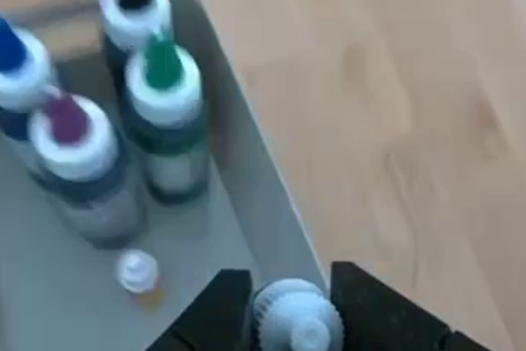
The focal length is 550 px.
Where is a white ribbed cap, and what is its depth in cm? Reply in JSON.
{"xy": [295, 326], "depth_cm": 8.8}
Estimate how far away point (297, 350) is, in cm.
8.7
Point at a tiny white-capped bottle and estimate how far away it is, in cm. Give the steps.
Position in the image: (137, 275)
Edge pixels: (117, 276), (159, 276)
Size in the image = 159 − 117 = 42 px
Real size ≈ 2.0 cm
Distance = focal length × real size ÷ size in the image = 550 × 2.0 ÷ 42 = 26.2 cm
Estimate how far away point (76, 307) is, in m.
0.266
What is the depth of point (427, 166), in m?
0.310
